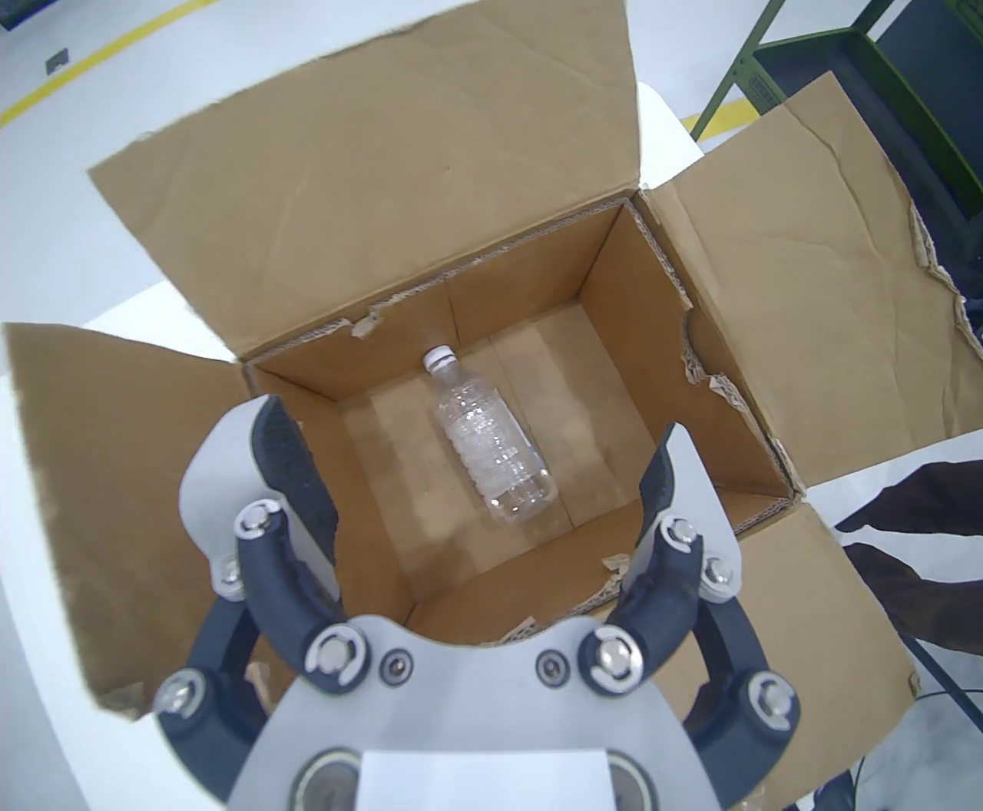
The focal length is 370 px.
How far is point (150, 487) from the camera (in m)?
0.15
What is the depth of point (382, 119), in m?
0.19
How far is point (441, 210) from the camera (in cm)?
22.8
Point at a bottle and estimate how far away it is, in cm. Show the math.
Position in the image: (493, 451)
Opposite edges: (454, 449), (512, 413)
Size in the image = √((512 - 454)² + (449 - 413)²) = 68 px
Real size ≈ 6.7 cm
Depth = focal length · real size / size in the image = 370 · 6.7 / 68 = 36.5 cm
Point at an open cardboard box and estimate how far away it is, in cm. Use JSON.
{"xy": [367, 192], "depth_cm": 21.1}
